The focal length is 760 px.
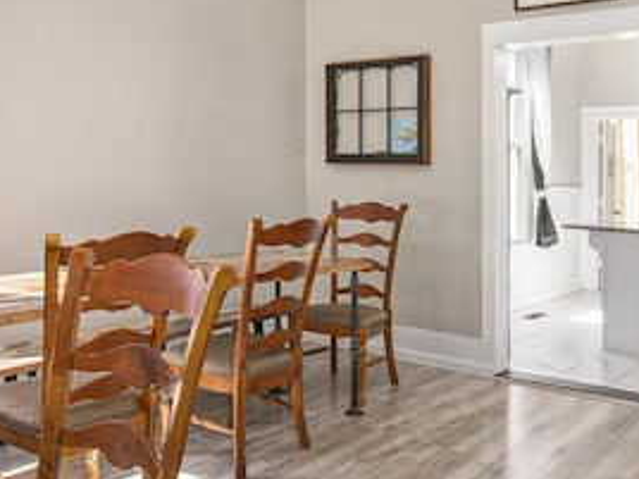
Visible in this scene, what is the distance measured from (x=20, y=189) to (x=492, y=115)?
268 cm

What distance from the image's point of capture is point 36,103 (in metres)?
3.74

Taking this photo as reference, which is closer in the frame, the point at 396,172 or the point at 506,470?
the point at 506,470

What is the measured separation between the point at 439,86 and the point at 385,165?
2.16ft

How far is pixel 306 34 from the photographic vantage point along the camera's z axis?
5362 millimetres

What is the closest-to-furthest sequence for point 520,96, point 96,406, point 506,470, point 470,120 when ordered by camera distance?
1. point 96,406
2. point 506,470
3. point 470,120
4. point 520,96

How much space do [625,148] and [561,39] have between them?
3883 mm

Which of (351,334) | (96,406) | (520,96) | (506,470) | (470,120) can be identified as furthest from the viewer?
(520,96)

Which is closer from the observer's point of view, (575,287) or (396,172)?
(396,172)

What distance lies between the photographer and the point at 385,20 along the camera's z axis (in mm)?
4953

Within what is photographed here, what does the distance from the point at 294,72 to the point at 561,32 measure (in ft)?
6.30

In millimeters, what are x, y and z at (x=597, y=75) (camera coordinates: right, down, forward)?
(2922, -1736, 7684)

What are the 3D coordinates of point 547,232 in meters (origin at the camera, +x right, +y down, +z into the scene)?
(2.28, -0.08, 7.43)

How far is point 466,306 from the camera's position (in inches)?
187

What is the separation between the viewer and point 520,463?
3.28 meters

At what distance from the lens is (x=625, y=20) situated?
394 centimetres

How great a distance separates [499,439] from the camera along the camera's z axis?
3.58 meters

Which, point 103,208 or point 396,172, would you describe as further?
point 396,172

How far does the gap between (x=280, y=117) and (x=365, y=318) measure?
1751mm

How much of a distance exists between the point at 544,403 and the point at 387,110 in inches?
83.2

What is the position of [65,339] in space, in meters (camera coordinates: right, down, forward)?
(-0.53, 0.21, 1.64)

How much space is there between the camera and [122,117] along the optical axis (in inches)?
163

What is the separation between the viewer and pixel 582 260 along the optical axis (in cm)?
809
